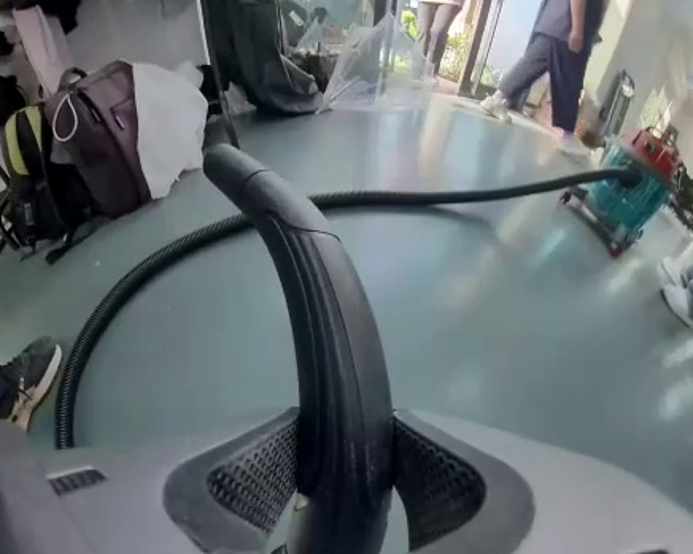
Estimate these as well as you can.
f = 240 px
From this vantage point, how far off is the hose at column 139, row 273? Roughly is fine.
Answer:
0.39 metres
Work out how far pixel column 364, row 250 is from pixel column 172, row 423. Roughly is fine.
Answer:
0.46 metres
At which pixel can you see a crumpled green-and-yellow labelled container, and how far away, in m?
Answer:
There isn't a crumpled green-and-yellow labelled container in this view.
